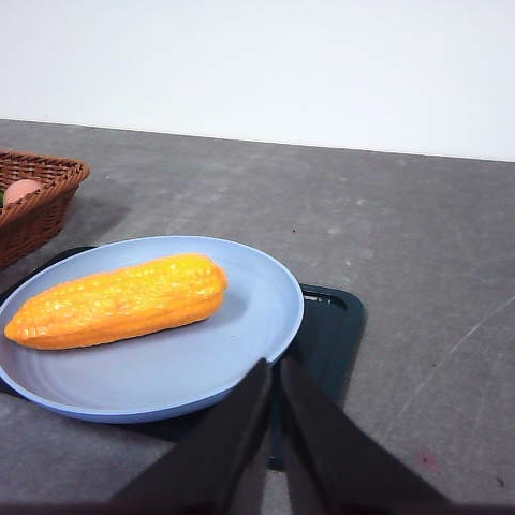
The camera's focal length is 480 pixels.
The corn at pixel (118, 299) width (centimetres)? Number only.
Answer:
4.6
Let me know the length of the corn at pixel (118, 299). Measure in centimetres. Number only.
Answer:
13.8
